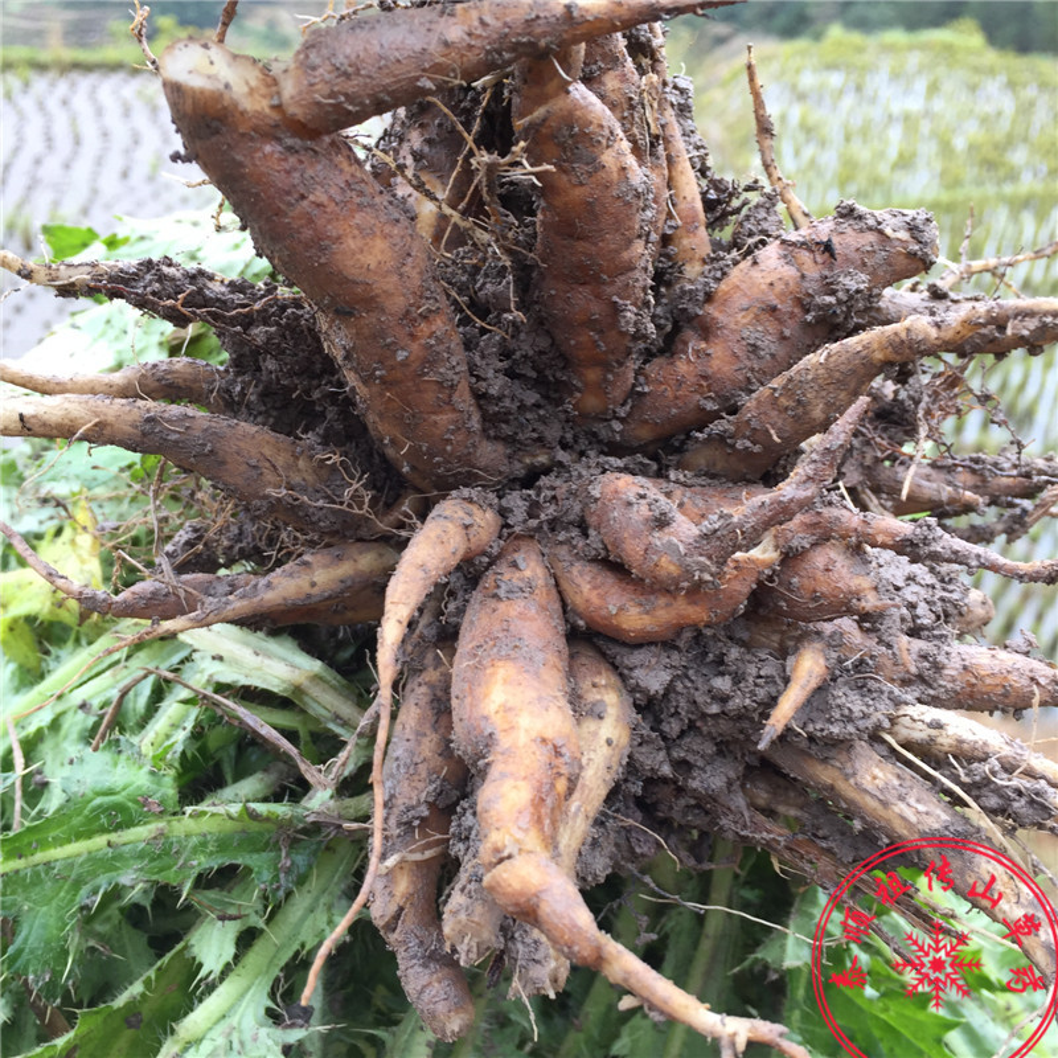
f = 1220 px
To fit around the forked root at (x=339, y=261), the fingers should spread 3 cm.
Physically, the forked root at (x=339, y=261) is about 11 cm in length.
